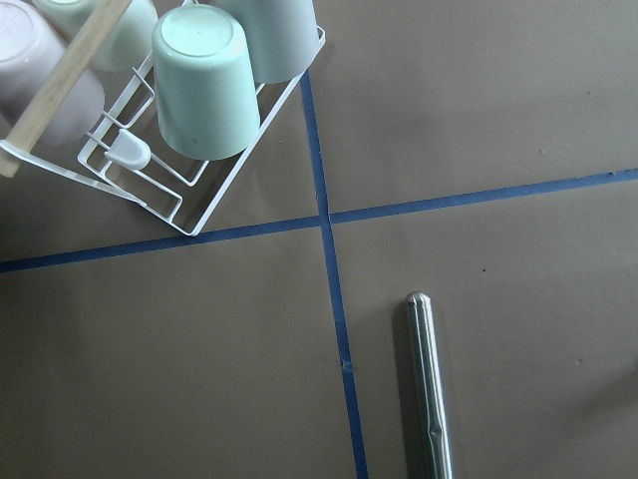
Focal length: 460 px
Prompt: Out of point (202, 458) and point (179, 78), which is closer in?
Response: point (179, 78)

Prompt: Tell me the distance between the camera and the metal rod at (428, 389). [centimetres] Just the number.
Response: 39.9

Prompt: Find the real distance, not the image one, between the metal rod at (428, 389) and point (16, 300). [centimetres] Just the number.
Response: 38.6

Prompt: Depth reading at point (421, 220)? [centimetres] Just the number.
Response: 42.6

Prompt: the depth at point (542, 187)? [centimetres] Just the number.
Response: 42.4

